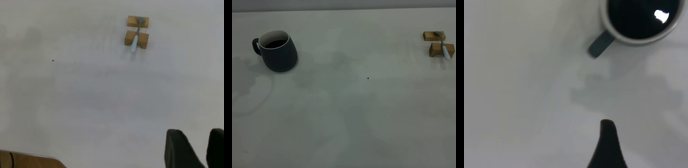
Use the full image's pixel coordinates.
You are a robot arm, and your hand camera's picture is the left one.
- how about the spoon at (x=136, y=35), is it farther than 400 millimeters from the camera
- Yes.
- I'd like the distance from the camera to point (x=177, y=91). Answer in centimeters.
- 52.2 centimeters.
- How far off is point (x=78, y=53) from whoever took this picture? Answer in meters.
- 0.571 meters.
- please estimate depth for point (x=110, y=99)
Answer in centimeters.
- 50.8 centimeters.
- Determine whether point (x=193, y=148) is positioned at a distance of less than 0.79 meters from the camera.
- Yes.
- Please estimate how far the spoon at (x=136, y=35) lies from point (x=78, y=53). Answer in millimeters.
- 161 millimeters.
